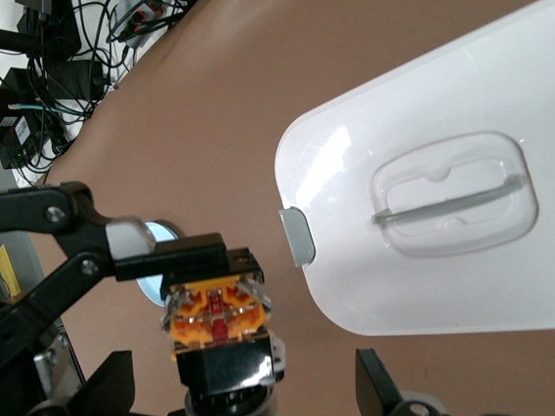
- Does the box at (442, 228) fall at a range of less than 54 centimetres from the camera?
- yes
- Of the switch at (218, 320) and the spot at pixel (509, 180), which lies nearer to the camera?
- the switch at (218, 320)
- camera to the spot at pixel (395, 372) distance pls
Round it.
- 55 centimetres
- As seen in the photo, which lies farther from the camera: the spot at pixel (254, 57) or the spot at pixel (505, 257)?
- the spot at pixel (254, 57)
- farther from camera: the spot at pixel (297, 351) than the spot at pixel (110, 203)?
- no
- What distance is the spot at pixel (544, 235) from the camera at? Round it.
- 29 centimetres
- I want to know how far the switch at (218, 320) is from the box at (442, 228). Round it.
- 23 centimetres
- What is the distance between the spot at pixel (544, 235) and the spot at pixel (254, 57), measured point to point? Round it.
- 46 centimetres
